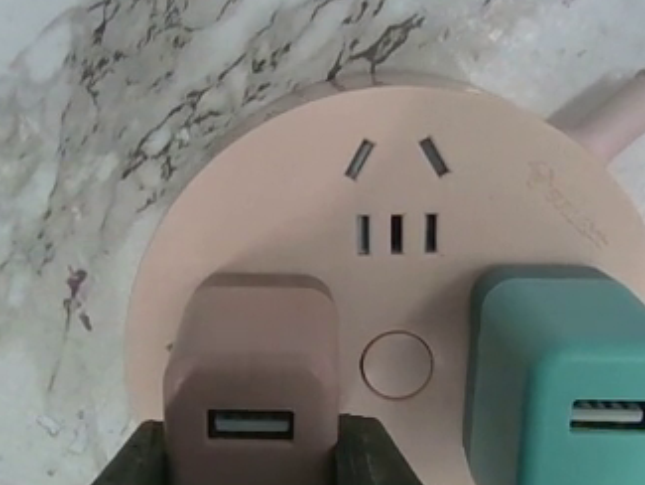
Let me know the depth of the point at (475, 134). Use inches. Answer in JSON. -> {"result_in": 6.0}
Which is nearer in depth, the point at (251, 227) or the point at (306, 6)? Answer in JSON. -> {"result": "point at (251, 227)"}
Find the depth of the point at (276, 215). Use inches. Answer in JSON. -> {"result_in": 6.1}
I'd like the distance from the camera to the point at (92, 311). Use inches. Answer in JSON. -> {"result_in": 7.7}
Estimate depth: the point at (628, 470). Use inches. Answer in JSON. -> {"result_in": 4.9}
